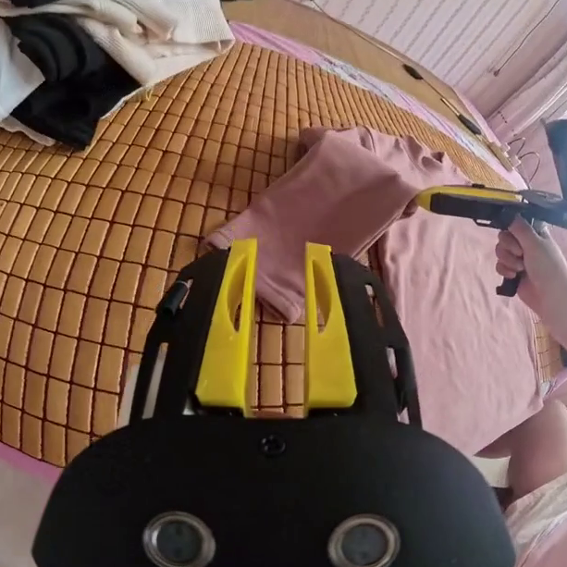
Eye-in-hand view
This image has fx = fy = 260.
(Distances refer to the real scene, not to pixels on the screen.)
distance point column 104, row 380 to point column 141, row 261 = 11.4 cm
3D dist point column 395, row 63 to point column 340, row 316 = 145.0 cm
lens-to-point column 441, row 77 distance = 125.0 cm
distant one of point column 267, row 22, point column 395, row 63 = point column 395, row 63
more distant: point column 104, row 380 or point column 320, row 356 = point column 104, row 380
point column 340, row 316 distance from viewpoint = 8.6 cm
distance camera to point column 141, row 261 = 22.8 cm
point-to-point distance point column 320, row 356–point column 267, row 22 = 104.6 cm
